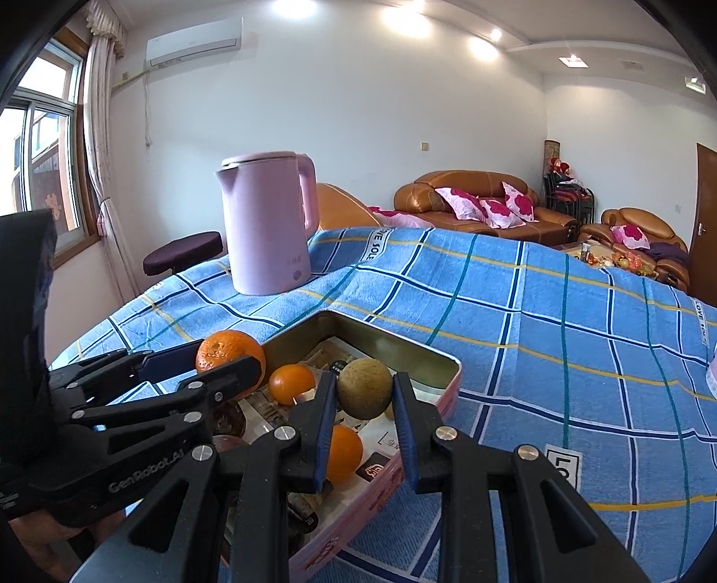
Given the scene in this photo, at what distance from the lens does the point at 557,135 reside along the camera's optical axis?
273.5 centimetres

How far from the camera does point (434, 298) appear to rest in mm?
354

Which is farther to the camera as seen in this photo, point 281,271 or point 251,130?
point 251,130

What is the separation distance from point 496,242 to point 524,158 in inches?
147.92

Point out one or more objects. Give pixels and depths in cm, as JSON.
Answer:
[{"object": "small brownish fruit", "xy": [364, 395], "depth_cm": 10.8}]

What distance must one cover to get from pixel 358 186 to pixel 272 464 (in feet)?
8.181

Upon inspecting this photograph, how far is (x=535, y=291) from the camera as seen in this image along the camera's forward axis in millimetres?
318

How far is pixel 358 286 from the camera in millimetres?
381

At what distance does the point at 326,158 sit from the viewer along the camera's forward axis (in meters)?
2.060

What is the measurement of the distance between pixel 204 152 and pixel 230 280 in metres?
1.908

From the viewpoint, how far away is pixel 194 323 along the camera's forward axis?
12.99 inches

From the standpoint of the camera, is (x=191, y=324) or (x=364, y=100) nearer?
(x=191, y=324)

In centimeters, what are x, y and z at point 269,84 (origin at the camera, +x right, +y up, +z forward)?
(-73.6, 178.9, 156.1)

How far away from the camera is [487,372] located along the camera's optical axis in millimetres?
233

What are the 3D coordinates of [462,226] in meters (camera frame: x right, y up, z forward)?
(0.733, 0.601, 1.842)

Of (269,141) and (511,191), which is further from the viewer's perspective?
(511,191)

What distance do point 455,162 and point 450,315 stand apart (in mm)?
2869

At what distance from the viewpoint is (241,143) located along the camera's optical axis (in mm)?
1712
